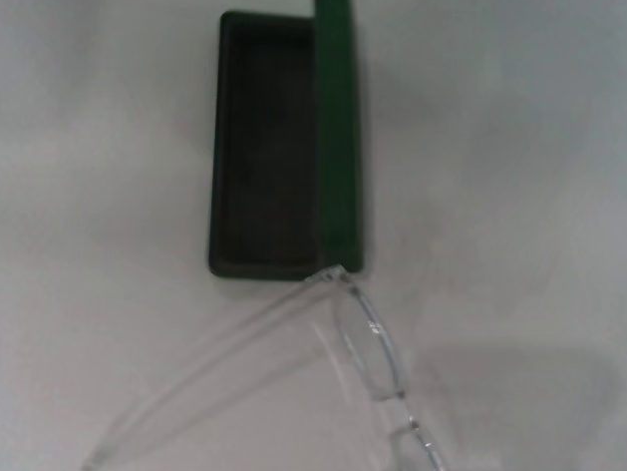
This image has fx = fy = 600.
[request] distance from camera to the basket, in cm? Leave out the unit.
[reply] not in this picture
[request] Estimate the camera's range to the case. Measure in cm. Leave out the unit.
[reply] 34.8
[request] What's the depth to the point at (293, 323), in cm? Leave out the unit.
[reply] 32.6
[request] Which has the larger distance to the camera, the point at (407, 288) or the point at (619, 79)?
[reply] point at (619, 79)
